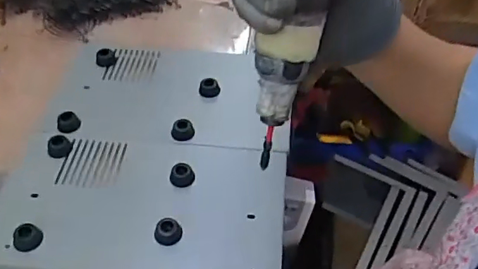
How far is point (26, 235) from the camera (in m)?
0.445
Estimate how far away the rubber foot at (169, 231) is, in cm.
46.2
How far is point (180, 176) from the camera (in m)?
0.494
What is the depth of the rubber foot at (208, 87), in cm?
59.1
